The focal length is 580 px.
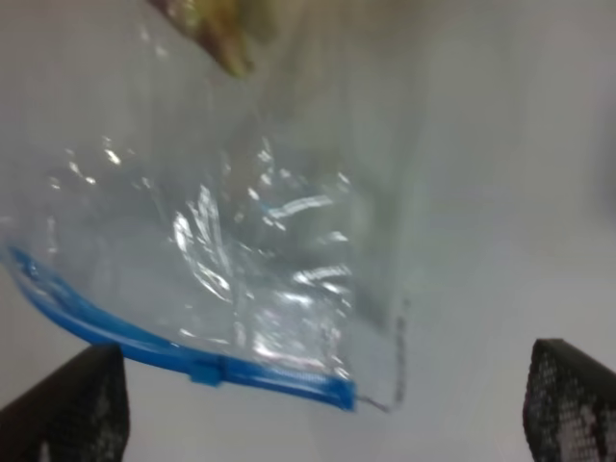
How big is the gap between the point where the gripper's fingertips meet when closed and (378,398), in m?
0.088

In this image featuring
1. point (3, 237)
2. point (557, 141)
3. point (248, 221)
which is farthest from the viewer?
point (3, 237)

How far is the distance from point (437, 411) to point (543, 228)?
0.068 meters

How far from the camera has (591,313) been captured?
161 millimetres

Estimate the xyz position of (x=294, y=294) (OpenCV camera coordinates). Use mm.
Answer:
(-6, 23, 215)

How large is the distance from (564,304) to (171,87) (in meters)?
0.161

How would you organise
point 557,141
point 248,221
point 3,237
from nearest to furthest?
point 557,141 < point 248,221 < point 3,237

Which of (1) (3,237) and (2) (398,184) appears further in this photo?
(1) (3,237)

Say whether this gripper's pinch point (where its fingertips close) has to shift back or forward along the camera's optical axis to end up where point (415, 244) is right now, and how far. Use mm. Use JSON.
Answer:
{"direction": "forward", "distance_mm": 66}

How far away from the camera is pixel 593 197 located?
15.7 centimetres

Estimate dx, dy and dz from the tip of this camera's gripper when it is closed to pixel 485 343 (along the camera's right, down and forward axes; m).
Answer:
(0.050, 0.004, 0.058)

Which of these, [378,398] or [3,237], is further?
[3,237]

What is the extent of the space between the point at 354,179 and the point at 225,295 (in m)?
0.075

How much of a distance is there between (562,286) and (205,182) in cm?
13.3

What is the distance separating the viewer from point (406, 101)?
0.596 feet

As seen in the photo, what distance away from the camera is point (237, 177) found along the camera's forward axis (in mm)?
220

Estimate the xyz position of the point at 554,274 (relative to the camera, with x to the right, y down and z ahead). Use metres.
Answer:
(0.068, 0.012, 0.165)

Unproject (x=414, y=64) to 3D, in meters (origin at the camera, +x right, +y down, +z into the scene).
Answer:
(0.032, -0.051, 0.179)

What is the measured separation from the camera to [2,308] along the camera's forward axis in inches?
12.41

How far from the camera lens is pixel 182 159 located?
0.766 feet

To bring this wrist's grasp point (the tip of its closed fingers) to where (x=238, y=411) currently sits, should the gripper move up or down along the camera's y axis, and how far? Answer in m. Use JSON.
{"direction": "down", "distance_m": 0.043}

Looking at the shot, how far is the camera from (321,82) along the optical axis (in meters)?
0.195

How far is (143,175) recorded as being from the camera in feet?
0.809

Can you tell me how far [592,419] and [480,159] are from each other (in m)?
0.091

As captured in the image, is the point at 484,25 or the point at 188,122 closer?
the point at 484,25

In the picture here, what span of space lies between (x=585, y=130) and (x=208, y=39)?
133 mm

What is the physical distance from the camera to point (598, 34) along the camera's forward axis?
5.99 inches
